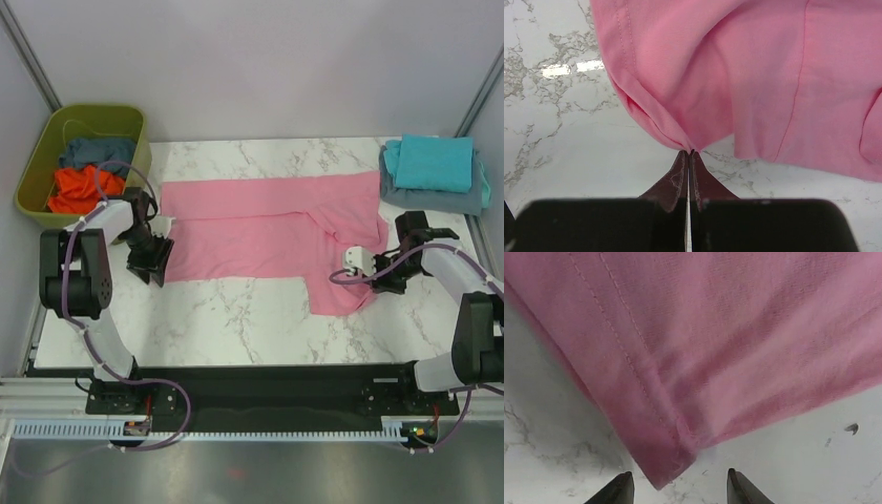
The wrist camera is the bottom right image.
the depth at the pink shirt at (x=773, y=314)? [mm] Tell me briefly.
Roughly 107 mm from the viewpoint.

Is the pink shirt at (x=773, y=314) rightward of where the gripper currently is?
yes

